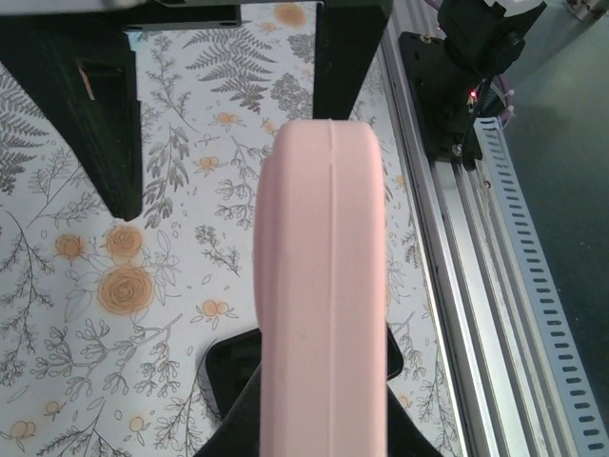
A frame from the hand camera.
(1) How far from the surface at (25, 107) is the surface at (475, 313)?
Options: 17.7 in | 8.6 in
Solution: 17.7 in
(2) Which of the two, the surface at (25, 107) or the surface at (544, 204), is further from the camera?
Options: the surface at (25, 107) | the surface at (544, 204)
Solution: the surface at (544, 204)
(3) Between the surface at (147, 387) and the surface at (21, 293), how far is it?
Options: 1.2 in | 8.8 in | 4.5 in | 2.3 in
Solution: 4.5 in
